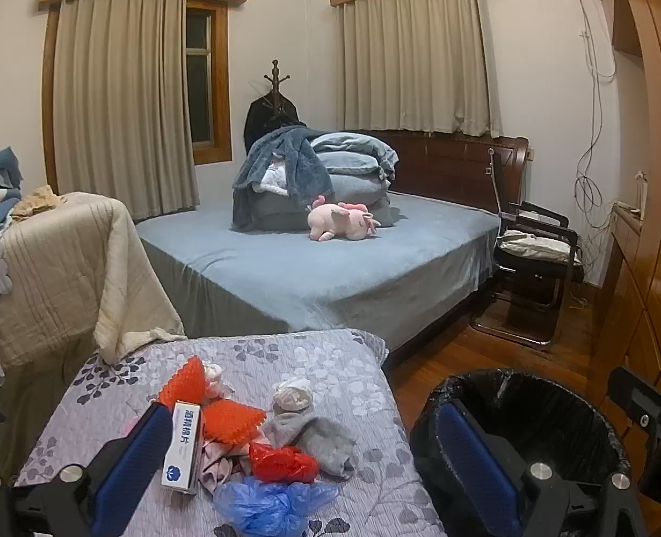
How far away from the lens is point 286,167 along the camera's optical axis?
1.551 metres

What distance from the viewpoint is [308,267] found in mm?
1089

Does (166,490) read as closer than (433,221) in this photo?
Yes

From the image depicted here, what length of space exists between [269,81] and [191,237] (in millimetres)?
2121

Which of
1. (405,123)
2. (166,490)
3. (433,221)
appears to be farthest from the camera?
(405,123)

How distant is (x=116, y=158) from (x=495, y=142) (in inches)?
111.54

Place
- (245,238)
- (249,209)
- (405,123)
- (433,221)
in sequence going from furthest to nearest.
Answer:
1. (405,123)
2. (433,221)
3. (249,209)
4. (245,238)

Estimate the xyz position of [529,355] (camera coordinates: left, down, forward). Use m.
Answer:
(-0.997, 0.394, 1.374)

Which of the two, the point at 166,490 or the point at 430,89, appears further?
the point at 430,89

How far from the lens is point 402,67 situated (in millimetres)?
2384

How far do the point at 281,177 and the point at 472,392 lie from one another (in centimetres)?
135.0

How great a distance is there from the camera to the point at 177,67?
7.034 ft

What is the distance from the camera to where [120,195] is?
84.16 inches

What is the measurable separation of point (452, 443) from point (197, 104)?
3141 millimetres

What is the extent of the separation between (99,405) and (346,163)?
1466mm

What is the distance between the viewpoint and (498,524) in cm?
6.1

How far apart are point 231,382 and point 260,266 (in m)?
0.639

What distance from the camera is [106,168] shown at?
1992 millimetres

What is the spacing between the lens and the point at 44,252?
18.08 inches

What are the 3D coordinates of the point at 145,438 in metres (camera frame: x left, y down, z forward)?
(0.059, 0.053, 0.082)

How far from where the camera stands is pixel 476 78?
201.1cm

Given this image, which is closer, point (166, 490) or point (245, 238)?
point (166, 490)

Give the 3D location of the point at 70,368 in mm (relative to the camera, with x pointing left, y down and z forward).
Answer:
(1267, 451, 1182)
